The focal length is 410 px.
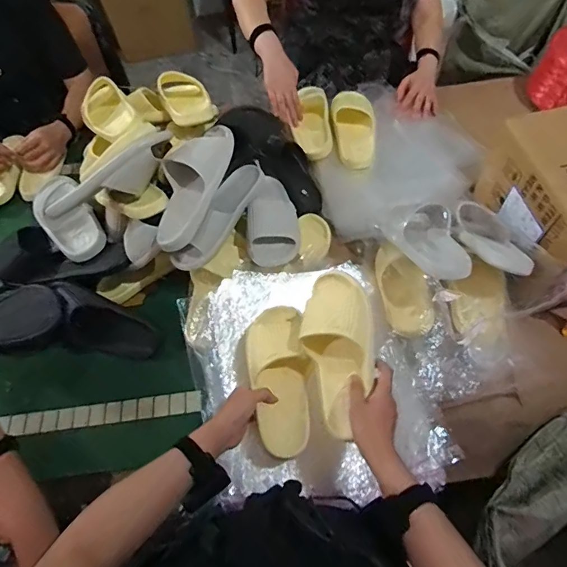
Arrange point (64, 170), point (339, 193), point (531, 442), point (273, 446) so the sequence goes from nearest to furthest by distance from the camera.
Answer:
1. point (273, 446)
2. point (531, 442)
3. point (339, 193)
4. point (64, 170)

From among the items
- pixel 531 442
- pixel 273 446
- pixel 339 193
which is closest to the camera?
pixel 273 446

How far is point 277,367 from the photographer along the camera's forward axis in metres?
0.672

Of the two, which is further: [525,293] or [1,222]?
[1,222]

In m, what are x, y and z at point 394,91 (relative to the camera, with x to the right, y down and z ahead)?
(0.285, -0.495, 1.050)

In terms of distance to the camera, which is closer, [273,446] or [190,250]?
[273,446]

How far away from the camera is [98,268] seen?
806mm

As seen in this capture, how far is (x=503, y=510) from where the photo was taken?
0.605m

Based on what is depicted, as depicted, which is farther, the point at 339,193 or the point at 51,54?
the point at 51,54

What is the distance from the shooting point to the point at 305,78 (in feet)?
3.975

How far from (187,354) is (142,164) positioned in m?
0.351

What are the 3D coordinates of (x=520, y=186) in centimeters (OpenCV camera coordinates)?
(40.8, -16.6, 70.0)

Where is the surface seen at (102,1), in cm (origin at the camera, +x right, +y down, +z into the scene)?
(-84.8, -132.2, 191.1)

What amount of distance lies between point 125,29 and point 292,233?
194.4cm

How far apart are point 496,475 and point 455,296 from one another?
29.3 cm

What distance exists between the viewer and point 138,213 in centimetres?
75.8

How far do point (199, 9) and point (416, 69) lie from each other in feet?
5.947

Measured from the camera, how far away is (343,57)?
1.178m

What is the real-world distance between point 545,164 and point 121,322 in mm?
785

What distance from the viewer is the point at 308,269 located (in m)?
0.823

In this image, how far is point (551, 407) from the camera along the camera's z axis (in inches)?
27.41

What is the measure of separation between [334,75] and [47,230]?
889 mm

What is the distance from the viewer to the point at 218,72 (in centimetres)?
211.0
